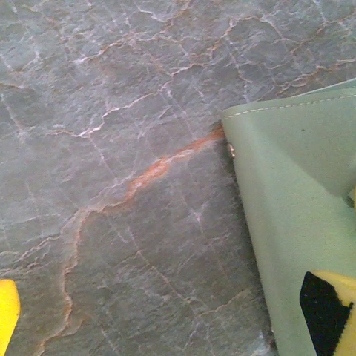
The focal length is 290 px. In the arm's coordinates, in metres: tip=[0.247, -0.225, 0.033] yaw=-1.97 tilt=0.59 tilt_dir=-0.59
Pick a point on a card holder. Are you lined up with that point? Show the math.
Card holder: at (292, 186)
Where the gripper would land: (152, 272)
Gap right in the image: about 0.052 m
Gap up in the image: about 0.033 m
Image right, in the arm's axes = (cos(yaw), sin(yaw)) = (cos(-1.97), sin(-1.97)) = (-0.389, -0.921)
Image up, in the arm's axes = (-sin(yaw), cos(yaw)) = (0.921, -0.389)
Move = gap right * image right + gap up * image up = 0.052 * (-0.389, -0.921) + 0.033 * (0.921, -0.389) = (0.010, -0.061) m
New position = tip + move = (0.247, -0.225) + (0.010, -0.061) = (0.257, -0.286) m
Distance to move = sqrt(0.010^2 + (-0.061)^2) = 0.062 m
Lined up (within 0.02 m)? 0.062 >= 0.02, so no
